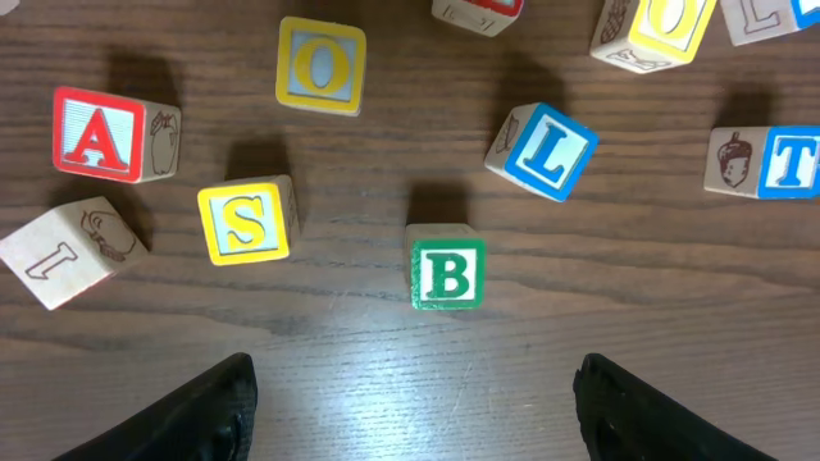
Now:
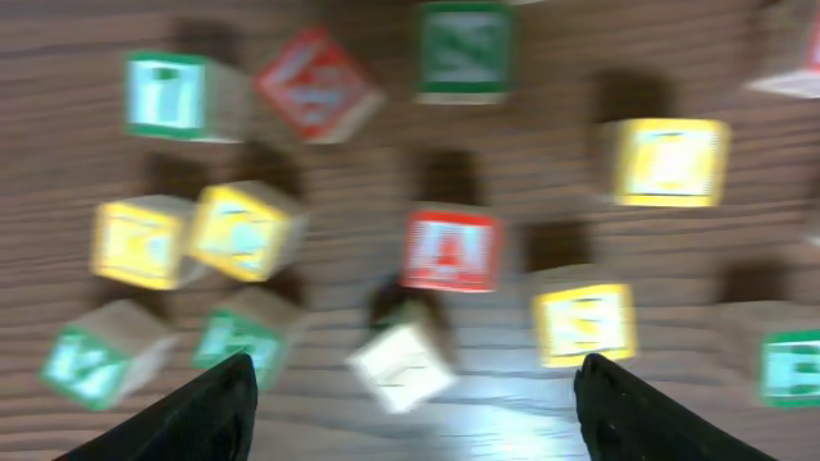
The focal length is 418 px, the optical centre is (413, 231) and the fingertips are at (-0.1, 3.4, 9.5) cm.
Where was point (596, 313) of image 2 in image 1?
[255, 211]
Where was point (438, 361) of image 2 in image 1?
[96, 254]
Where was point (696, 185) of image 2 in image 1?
[344, 89]
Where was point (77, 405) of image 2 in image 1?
out of view
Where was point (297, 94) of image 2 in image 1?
out of view
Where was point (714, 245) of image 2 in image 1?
[405, 167]
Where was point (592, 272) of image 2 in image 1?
[273, 178]
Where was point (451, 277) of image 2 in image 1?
[100, 163]
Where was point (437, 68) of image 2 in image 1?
out of view
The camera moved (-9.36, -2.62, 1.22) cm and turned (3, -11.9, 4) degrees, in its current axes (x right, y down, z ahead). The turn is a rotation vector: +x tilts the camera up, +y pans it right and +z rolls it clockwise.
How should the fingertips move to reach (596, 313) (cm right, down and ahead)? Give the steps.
In image 1: (255, 211)
Lens distortion: small
With the camera's turn undone = (255, 211) rotated by (-3, 11.9, -4) degrees = (348, 241)
Disparity in x = 348 − 596 = -248 px
Pixels from centre = 348 − 413 = -65 px
Depth = (focal length × move right − pixels from centre × move ahead) ÷ disparity = (418 × (-9.36) − (-65) × 1.22) ÷ (-248) = (-3912.48 − (-79.3)) ÷ (-248) = -3833.18 ÷ (-248) = 15.5 cm
Right of the camera = (x − centre x) × depth ÷ focal length = (596 − 413) × 15.5 ÷ 418 = 6.8 cm
Down from the camera = (y − centre y) × depth ÷ focal length = (313 − 231) × 15.5 ÷ 418 = 3.0 cm
Offset = (right, down, depth) − fingertips = (6.8, 3.0, 15.5) − (-0.1, 3.4, 9.5) = (6.9, -0.4, 6.0) cm
Is that point where the fingertips would close? no
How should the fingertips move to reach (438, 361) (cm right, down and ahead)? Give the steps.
In image 1: (96, 254)
Lens distortion: small
With the camera's turn undone = (96, 254) rotated by (-3, 11.9, -4) degrees = (217, 289)
Disparity in x = 217 − 438 = -221 px
Pixels from centre = 217 − 413 = -196 px
Depth = (focal length × move right − pixels from centre × move ahead) ÷ disparity = (418 × (-9.36) − (-196) × 1.22) ÷ (-221) = (-3912.48 − (-239.12)) ÷ (-221) = -3673.36 ÷ (-221) = 16.6 cm
Right of the camera = (x − centre x) × depth ÷ focal length = (438 − 413) × 16.6 ÷ 418 = 1.0 cm
Down from the camera = (y − centre y) × depth ÷ focal length = (361 − 231) × 16.6 ÷ 418 = 5.2 cm
Offset = (right, down, depth) − fingertips = (1.0, 5.2, 16.6) − (-0.1, 3.4, 9.5) = (1.1, 1.8, 7.1) cm
Is that point where the fingertips would close? no
